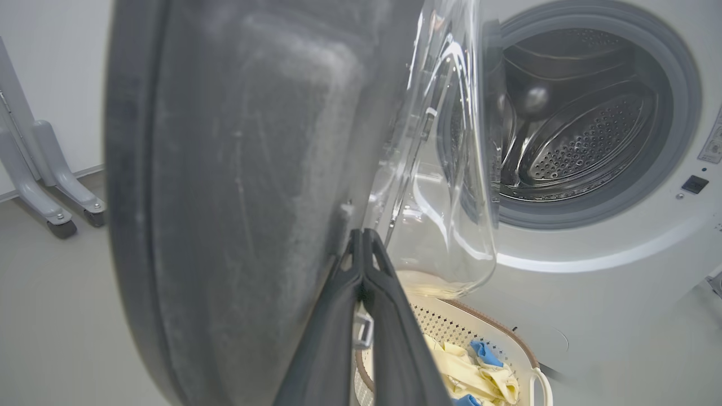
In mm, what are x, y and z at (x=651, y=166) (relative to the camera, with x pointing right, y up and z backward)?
(399, 44, -358)

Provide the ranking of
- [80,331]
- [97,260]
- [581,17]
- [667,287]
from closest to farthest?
[581,17], [667,287], [80,331], [97,260]

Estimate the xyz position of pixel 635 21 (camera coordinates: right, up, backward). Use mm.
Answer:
(328, 210, -305)

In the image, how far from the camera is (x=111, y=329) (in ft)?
1.72

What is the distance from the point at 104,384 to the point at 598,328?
2.842 ft

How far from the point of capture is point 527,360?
1.538 ft

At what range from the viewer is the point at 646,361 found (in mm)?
650

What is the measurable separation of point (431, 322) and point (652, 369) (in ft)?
1.98

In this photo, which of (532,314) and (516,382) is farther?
(532,314)

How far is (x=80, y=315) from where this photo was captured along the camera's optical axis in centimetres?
53.1

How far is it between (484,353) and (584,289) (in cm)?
20.8

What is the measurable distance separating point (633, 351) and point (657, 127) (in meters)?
0.65

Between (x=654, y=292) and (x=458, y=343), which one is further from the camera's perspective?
(x=458, y=343)

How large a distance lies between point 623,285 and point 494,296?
0.21 m

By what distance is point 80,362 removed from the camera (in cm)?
46.7

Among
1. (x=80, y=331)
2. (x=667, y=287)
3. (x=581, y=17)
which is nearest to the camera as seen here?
(x=581, y=17)

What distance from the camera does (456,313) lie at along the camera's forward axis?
0.54m

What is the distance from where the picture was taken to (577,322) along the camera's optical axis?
498 mm

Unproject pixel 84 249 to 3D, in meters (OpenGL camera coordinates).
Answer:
(-0.665, -0.124, -0.656)

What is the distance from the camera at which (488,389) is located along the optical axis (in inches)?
17.33

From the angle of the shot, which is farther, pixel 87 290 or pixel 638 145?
pixel 87 290

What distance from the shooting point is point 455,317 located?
547 mm

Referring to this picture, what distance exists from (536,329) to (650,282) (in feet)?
0.70
